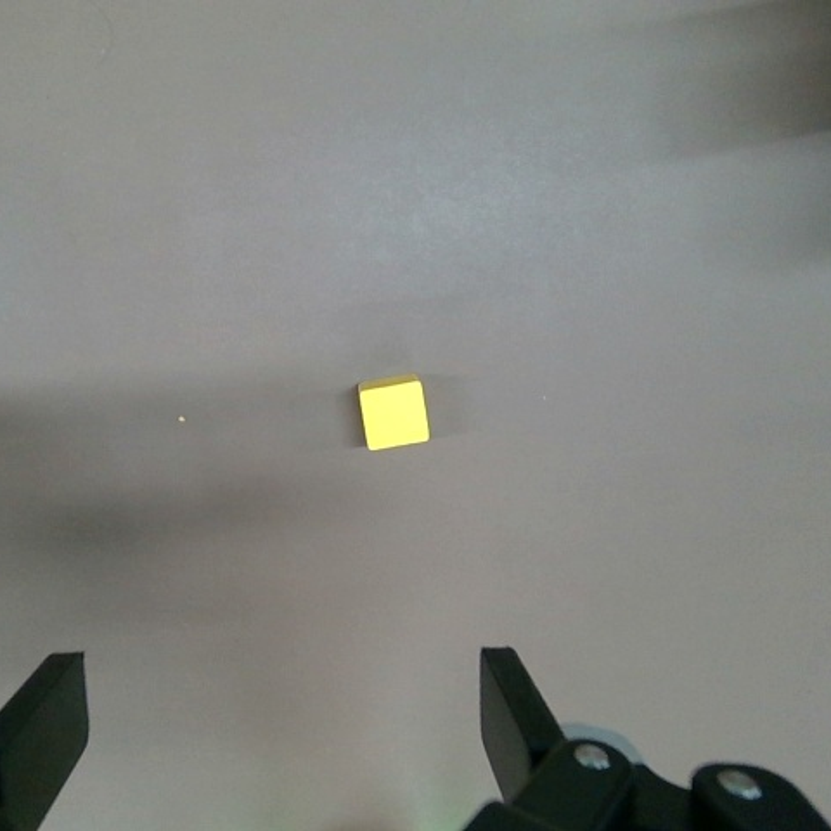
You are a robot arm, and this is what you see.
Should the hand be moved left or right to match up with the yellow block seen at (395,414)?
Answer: right
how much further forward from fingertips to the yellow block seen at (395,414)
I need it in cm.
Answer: roughly 37.5 centimeters
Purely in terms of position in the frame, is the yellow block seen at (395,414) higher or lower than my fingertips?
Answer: higher
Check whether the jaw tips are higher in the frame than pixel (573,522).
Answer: no
